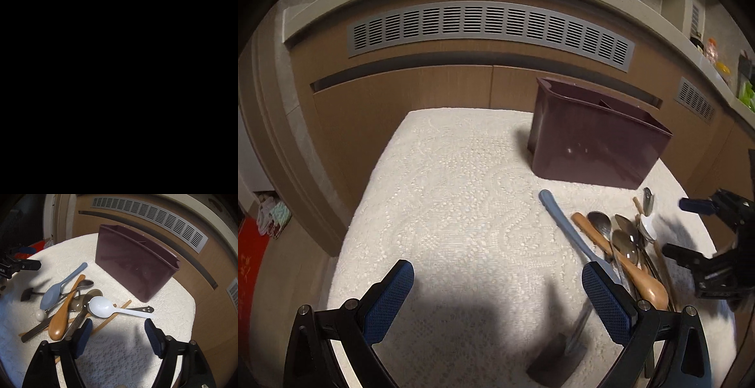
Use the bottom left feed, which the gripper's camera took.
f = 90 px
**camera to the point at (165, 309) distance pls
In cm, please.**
About 20.0 centimetres from the camera.

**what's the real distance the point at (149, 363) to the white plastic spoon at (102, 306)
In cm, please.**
Roughly 12.9 centimetres in a straight line.

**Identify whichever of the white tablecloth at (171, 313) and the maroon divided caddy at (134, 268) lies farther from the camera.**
I think the white tablecloth.

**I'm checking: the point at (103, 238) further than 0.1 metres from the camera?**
yes

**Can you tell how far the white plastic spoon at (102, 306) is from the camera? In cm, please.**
The white plastic spoon at (102, 306) sits about 14.9 centimetres away.

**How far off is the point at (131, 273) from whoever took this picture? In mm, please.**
The point at (131, 273) sits about 170 millimetres away.

